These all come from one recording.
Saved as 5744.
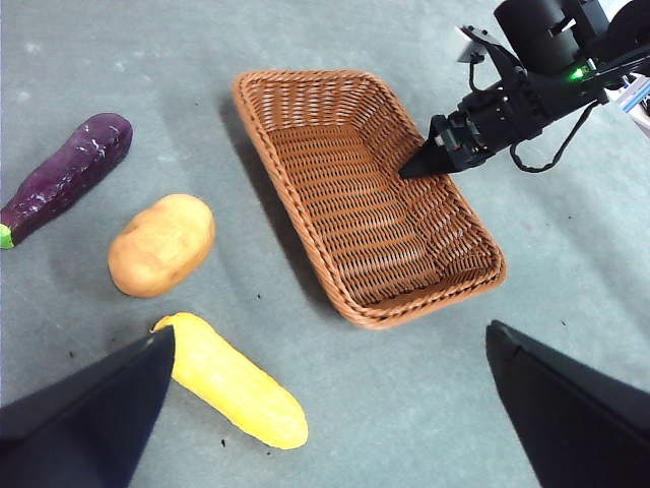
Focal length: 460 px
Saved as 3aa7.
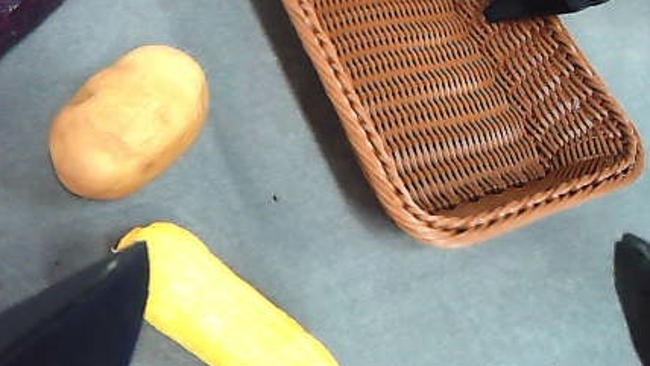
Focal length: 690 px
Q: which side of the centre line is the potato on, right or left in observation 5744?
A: left
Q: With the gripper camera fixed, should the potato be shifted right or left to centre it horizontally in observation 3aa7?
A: right
